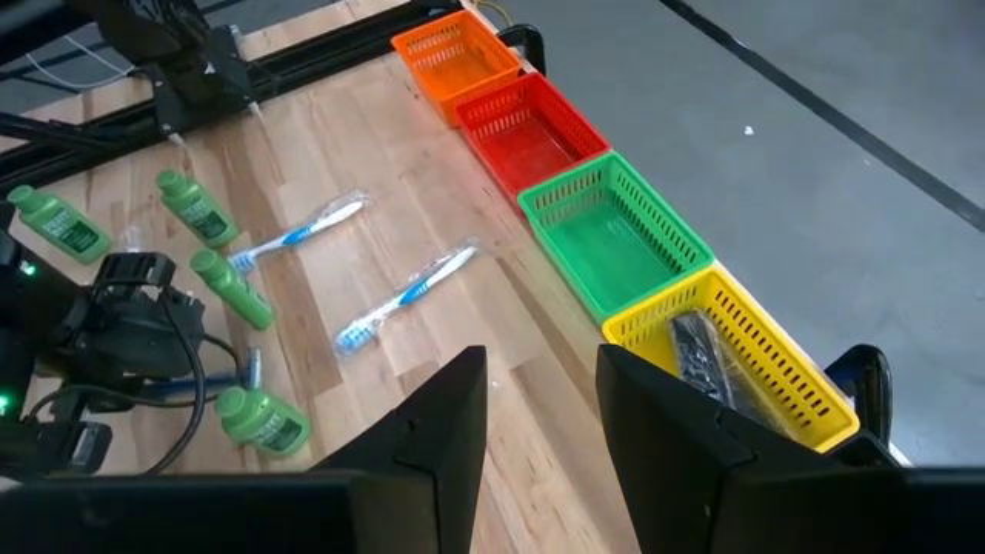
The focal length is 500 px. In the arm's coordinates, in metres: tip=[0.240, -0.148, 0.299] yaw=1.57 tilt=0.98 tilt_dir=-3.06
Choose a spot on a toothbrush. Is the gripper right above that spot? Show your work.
Toothbrush: pixel (354, 337)
Spot straight below the gripper: (565, 547)
Error right in the image ≈ -0.182 m
Error up in the image ≈ 0.172 m
Image right, in the arm's axes = (cos(yaw), sin(yaw)) = (cos(1.57), sin(1.57)) = (0.001, 1.000)
Image up, in the arm's axes = (-sin(yaw), cos(yaw)) = (-1.000, 0.001)
Move = error right × image right + error up × image up = -0.182 × (0.001, 1.000) + 0.172 × (-1.000, 0.001) = (-0.172, -0.182) m
New position = tip + move = (0.240, -0.148) + (-0.172, -0.182) = (0.068, -0.330) m
Distance to move = √((-0.172)² + (-0.182)²) = 0.250 m
Lined up (within 0.02 m)? 0.250 ≥ 0.02, so no
